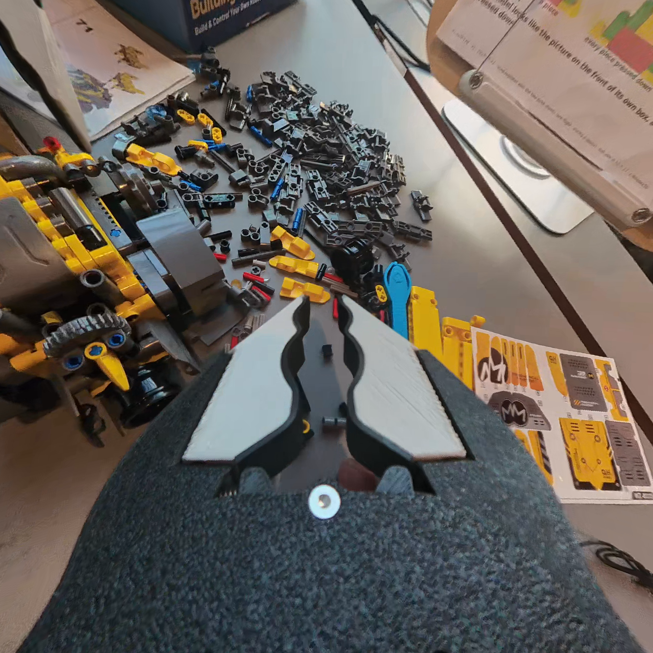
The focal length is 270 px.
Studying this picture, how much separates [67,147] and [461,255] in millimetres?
346

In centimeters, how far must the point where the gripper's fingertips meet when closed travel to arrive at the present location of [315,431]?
9.1

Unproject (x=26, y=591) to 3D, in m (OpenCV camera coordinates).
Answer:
(-0.140, 0.124, 0.128)

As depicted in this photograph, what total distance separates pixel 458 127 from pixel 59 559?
1.701 ft

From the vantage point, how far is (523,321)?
26.7 centimetres

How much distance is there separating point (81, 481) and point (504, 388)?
290mm

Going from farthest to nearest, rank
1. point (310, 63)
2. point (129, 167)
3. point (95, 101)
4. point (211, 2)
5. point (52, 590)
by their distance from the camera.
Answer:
point (310, 63), point (211, 2), point (95, 101), point (129, 167), point (52, 590)

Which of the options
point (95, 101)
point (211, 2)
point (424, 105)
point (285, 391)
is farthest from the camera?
point (424, 105)

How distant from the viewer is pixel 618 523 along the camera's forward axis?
0.219 m

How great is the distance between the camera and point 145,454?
63 millimetres

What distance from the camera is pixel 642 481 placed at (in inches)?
9.35

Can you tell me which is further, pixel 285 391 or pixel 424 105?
pixel 424 105

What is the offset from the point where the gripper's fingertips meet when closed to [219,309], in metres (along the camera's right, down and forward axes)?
(-0.075, 0.002, 0.040)

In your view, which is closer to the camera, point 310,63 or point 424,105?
point 310,63

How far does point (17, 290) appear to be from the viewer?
100 mm

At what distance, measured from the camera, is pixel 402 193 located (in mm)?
286

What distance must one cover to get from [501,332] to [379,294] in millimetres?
126

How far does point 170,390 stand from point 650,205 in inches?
16.04

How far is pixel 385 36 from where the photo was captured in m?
0.385

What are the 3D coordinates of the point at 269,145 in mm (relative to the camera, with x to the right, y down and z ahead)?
(-54, -170, 257)

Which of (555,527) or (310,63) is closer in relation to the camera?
(555,527)

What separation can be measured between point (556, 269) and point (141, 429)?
1.355 feet

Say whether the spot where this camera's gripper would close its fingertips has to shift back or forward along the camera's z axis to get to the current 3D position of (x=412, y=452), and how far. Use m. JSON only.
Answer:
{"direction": "back", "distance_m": 0.088}

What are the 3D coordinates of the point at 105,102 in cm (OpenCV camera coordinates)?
(-18.3, -18.5, 22.7)

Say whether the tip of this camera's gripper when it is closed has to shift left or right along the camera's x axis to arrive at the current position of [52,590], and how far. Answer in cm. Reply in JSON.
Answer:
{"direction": "left", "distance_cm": 13.0}

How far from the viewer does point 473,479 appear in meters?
0.059

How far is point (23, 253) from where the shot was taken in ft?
0.329
